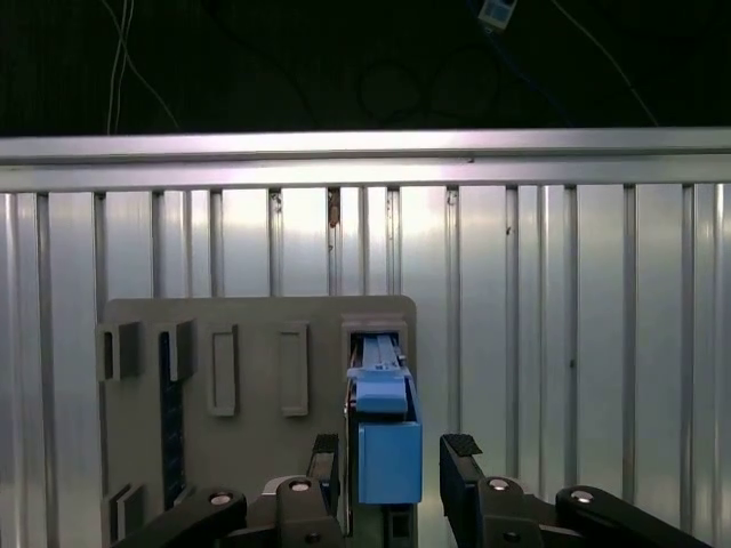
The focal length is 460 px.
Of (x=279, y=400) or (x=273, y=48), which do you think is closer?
(x=279, y=400)

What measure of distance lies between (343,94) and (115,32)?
59.8 cm

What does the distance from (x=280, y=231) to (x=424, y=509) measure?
216 mm

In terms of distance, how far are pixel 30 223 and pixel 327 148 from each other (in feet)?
0.695

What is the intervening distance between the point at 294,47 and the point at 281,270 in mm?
998

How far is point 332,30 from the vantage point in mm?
1117

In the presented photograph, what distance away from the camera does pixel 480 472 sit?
126 millimetres

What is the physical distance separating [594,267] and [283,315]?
0.698 feet

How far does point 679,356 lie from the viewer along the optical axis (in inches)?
12.16

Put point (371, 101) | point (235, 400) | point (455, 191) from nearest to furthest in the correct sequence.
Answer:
point (235, 400) < point (455, 191) < point (371, 101)

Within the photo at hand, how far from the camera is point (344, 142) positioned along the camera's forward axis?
1.000 feet

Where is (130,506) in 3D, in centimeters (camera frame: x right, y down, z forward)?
(-14.9, 14.6, 28.8)

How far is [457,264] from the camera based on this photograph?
31.0 cm

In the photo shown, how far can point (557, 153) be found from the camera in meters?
0.304

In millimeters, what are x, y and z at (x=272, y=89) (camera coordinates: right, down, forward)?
(-224, -471, 1122)

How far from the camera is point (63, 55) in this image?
113.5 centimetres

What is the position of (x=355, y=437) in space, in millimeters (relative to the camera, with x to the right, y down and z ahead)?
(-2, 54, 153)

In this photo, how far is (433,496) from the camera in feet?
1.018

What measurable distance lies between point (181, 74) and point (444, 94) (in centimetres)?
66.1

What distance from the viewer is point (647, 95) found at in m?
1.113

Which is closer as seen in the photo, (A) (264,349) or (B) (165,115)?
(A) (264,349)

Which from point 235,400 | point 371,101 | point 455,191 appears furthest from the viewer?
point 371,101

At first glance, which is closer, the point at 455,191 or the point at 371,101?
the point at 455,191
